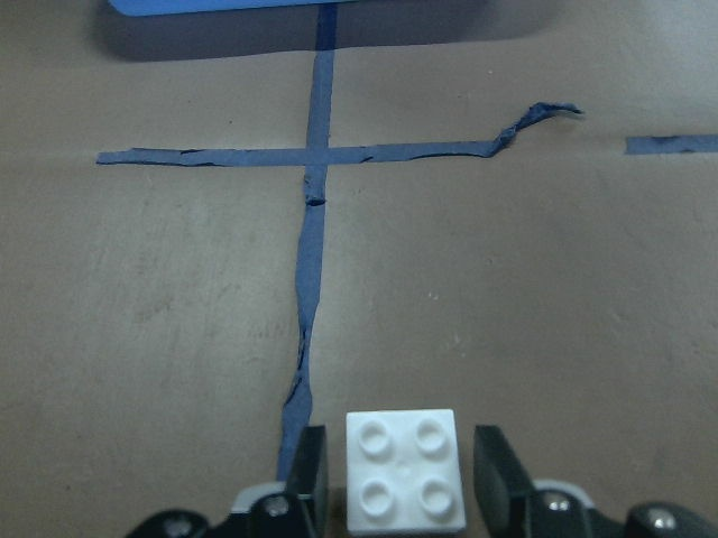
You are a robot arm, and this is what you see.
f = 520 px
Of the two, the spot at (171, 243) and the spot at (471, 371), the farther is the spot at (171, 243).
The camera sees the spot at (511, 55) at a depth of 26.0 cm.
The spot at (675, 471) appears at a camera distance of 16.0 cm.
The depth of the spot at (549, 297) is 19.2 cm.
